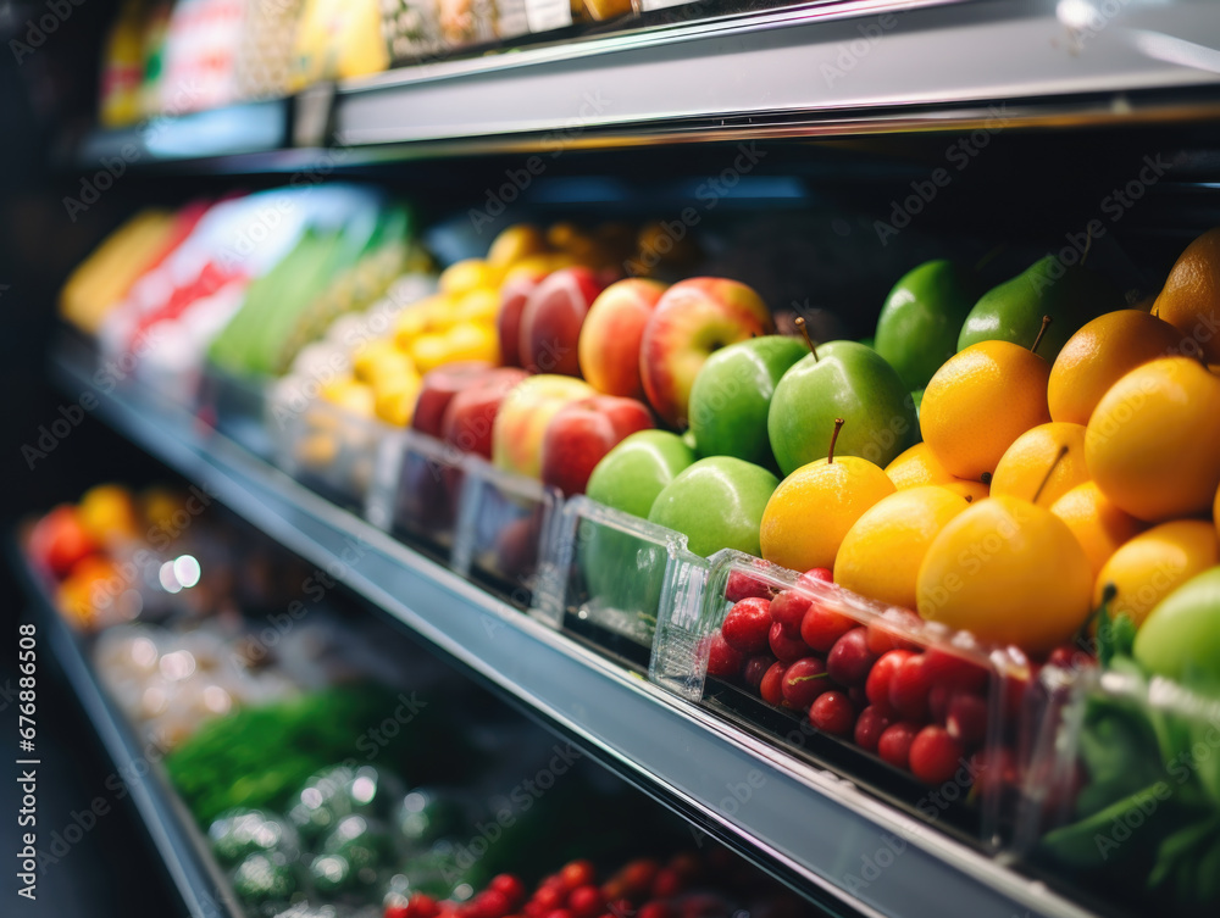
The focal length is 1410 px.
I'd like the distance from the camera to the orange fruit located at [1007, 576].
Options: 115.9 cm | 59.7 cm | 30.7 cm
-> 59.7 cm
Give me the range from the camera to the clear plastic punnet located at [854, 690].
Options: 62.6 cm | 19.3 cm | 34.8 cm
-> 62.6 cm
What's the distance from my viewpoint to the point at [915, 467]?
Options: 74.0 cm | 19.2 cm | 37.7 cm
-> 74.0 cm
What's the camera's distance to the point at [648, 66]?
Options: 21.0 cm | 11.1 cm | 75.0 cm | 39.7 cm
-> 75.0 cm
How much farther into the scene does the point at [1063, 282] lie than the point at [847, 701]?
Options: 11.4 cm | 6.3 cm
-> 11.4 cm
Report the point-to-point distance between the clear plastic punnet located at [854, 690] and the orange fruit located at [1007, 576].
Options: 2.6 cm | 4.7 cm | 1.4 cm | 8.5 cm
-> 8.5 cm
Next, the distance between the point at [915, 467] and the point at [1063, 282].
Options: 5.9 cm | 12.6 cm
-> 12.6 cm
